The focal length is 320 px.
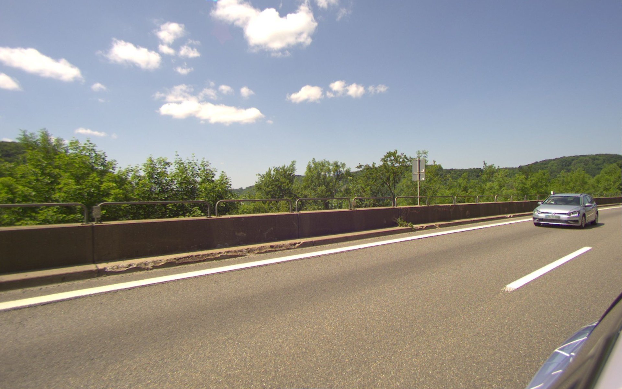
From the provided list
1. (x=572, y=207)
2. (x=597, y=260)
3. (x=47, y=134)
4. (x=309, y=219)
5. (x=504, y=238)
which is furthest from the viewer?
(x=572, y=207)

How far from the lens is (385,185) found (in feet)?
101

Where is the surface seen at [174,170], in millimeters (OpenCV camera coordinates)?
(-6037, -891, 14610)

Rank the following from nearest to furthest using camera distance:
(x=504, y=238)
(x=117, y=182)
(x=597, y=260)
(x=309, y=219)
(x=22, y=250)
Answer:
(x=22, y=250) → (x=597, y=260) → (x=309, y=219) → (x=504, y=238) → (x=117, y=182)

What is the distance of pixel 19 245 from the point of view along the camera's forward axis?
17.8 feet

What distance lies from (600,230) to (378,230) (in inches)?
354

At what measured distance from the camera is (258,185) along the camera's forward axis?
22485 millimetres

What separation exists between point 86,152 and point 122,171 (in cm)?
150

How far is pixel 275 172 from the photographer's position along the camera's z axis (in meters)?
23.0

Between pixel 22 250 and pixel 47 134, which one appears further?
pixel 47 134

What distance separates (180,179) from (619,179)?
7970 cm

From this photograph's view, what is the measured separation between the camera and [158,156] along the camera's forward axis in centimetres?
1395

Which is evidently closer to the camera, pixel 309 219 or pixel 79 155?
pixel 309 219

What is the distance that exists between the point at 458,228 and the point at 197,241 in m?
10.00

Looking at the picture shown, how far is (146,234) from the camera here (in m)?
6.71

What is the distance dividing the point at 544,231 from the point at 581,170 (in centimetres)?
4968

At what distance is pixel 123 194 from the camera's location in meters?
12.3

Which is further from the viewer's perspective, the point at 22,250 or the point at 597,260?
the point at 597,260

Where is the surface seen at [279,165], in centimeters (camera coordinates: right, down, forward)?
(-206, -184, 2409)

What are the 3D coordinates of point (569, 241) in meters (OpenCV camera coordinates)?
(7.73, 1.45, 9.48)

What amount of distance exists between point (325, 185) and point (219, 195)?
49.6 feet

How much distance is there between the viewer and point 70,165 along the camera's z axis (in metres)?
10.7

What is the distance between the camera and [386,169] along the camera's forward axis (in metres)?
28.2
